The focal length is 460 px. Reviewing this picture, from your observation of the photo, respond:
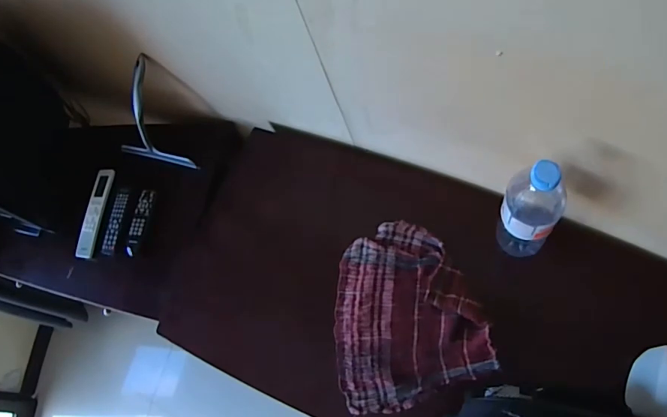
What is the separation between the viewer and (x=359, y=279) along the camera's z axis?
0.666 metres

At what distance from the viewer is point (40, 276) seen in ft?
2.971

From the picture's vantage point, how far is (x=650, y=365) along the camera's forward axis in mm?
454

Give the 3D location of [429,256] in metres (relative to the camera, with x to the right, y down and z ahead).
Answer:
(0.137, 0.067, 0.648)

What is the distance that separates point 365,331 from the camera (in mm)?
635

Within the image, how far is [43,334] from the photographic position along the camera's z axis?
5.247 feet

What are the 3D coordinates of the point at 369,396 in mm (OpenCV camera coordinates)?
(44, 256, 598)

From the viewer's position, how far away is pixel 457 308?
1.953ft

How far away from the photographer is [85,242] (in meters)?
0.874

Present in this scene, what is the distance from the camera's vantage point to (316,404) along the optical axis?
1.996 ft

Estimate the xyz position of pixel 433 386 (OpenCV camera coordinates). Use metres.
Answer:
(0.131, 0.240, 0.584)

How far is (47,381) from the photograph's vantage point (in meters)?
1.567
